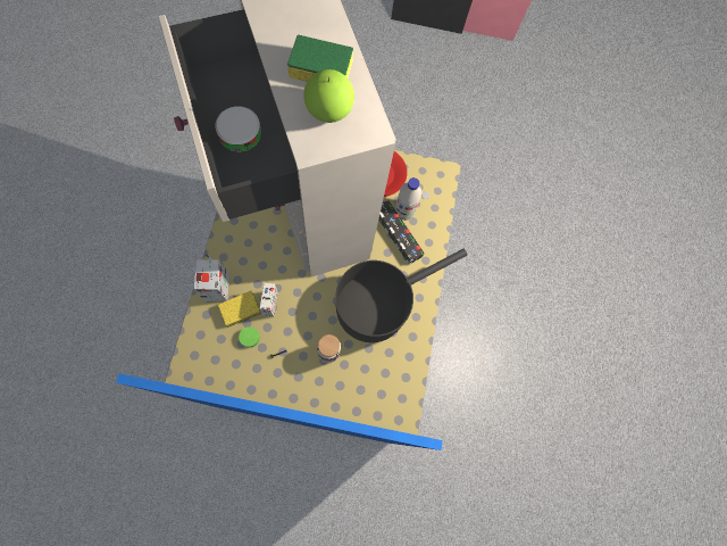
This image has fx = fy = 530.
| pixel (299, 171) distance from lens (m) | 0.88 |
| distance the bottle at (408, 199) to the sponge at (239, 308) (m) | 0.54 |
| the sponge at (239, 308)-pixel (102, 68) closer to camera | sponge at (239, 308) |
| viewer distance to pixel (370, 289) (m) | 1.46 |
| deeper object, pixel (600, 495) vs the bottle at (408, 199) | pixel (600, 495) |
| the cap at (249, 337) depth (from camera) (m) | 1.39 |
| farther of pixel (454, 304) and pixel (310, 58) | pixel (454, 304) |
